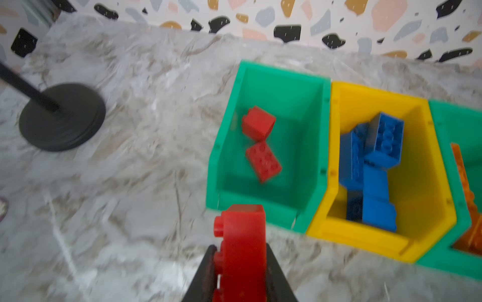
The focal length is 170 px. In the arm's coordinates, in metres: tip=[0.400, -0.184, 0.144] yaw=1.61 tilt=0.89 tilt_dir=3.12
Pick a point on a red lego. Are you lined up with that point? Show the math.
Red lego: pixel (242, 243)
Where the gripper would land if lowered vertically: (238, 252)
Error right in the picture ≈ 0.000 m
Error up in the picture ≈ 0.005 m
Picture right, in the arm's axes = (cos(yaw), sin(yaw)) = (cos(1.61), sin(1.61)) = (-0.039, 0.999)
Picture up, in the arm's axes = (-sin(yaw), cos(yaw)) = (-0.999, -0.039)
Move = error right × picture right + error up × picture up = 0.000 × (-0.039, 0.999) + 0.005 × (-0.999, -0.039) = (-0.005, 0.000) m
Goal = tip + move = (0.400, -0.184) + (-0.005, 0.000) = (0.395, -0.184) m
Length of the move = √((-0.005)² + 0.000²) = 0.005 m
Lined up (within 0.02 m)? 0.005 < 0.02, so yes
